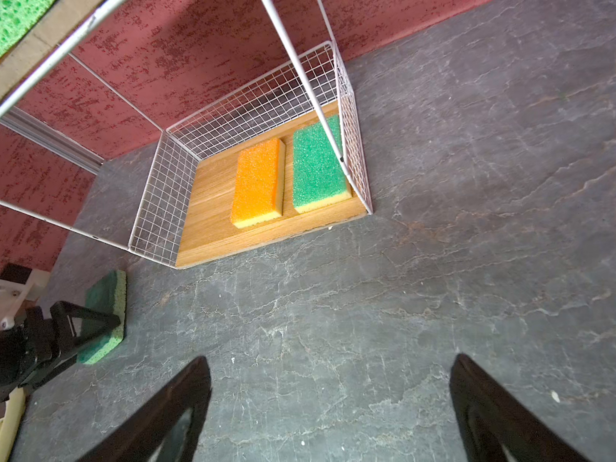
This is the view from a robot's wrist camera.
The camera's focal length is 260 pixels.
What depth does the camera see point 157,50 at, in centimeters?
46.5 centimeters
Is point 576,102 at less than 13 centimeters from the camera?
nope
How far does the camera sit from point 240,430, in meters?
0.271 meters
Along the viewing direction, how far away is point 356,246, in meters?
0.288 meters
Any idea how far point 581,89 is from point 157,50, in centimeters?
60.2 centimeters
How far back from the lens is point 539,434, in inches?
2.3 inches
